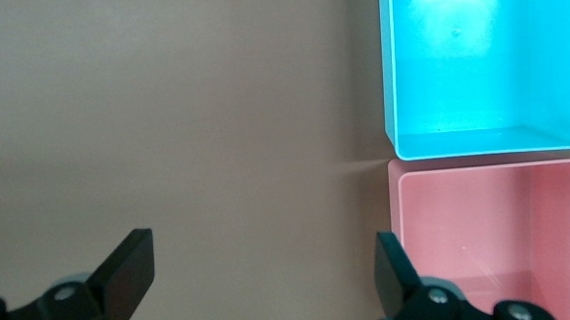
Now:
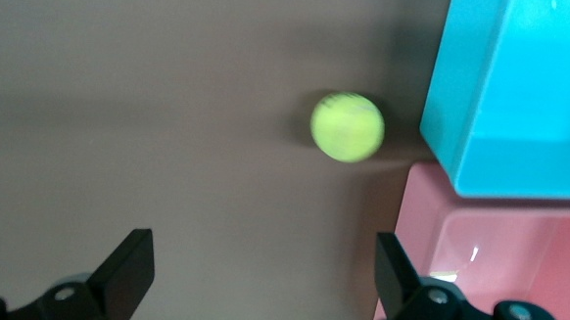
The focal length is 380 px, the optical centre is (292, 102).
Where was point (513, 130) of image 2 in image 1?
[458, 124]
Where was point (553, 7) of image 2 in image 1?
[458, 35]
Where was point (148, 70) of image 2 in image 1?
[197, 116]
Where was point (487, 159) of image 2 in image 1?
[426, 140]
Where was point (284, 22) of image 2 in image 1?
[277, 73]
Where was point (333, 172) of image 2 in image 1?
[330, 174]
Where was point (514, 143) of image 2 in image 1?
[454, 130]
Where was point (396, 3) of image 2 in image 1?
[346, 49]
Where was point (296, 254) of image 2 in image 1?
[316, 247]
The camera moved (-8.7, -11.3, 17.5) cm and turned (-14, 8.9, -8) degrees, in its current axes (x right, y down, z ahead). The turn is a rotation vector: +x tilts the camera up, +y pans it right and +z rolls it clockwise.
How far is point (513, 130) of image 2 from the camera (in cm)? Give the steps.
In image 1: (458, 124)
Lens distortion: small
With the camera's turn undone = (458, 124) rotated by (14, -8.9, 8) degrees = (395, 50)
Disparity in x = 395 − 513 = -118 px
Pixels from centre = 395 − 292 = 103 px
Depth = (focal length × move right − pixels from centre × move ahead) / disparity = (380 × (-8.7) − 103 × 17.5) / (-118) = (-3306 − 1802.5) / (-118) = -5108.5 / (-118) = 43.3 cm
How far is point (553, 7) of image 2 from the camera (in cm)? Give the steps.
In image 1: (458, 35)
Lens distortion: small
With the camera's turn undone = (458, 35) rotated by (14, -8.9, 8) degrees = (414, -39)
Disparity in x = 414 − 553 = -139 px
Pixels from centre = 414 − 292 = 122 px
Depth = (focal length × move right − pixels from centre × move ahead) / disparity = (380 × (-8.7) − 122 × 17.5) / (-139) = (-3306 − 2135) / (-139) = -5441 / (-139) = 39.1 cm
